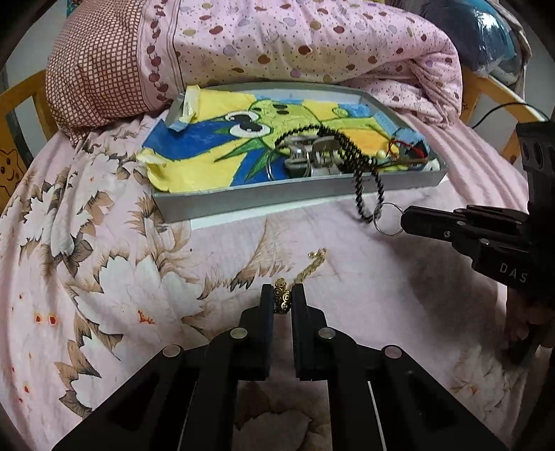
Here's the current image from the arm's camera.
Which is farther from the spot the photo was taken from, the surface at column 218, row 164 or the floral pink sheet seen at column 101, row 262? Answer in a sentence. -> Looking at the surface at column 218, row 164 and the floral pink sheet seen at column 101, row 262, the one further back is the surface at column 218, row 164.
Which is farther from the spot the photo was taken from, the grey tray seen at column 243, row 204 or the surface at column 282, row 55? Answer in a sentence. -> Looking at the grey tray seen at column 243, row 204 and the surface at column 282, row 55, the one further back is the surface at column 282, row 55.
Which is farther from the spot the photo was taken from, the surface at column 402, row 193 or the surface at column 252, row 235? Answer in a sentence. -> Looking at the surface at column 402, row 193 and the surface at column 252, row 235, the one further back is the surface at column 402, row 193.
Which is farther from the spot the photo was taken from, the surface at column 292, row 156 or the surface at column 292, row 392? Answer in a sentence. -> Looking at the surface at column 292, row 156 and the surface at column 292, row 392, the one further back is the surface at column 292, row 156.
Can you tell how far the surface at column 458, row 249 is from the camera? Answer in a sentence. -> The camera sees the surface at column 458, row 249 at a depth of 4.0 inches.
